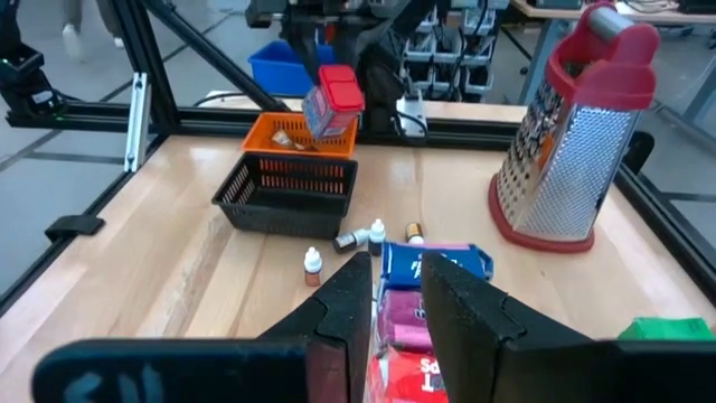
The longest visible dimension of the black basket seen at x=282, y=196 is 16.7 cm.
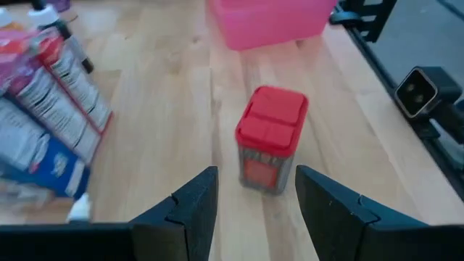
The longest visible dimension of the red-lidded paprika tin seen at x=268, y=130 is 9.2 cm.
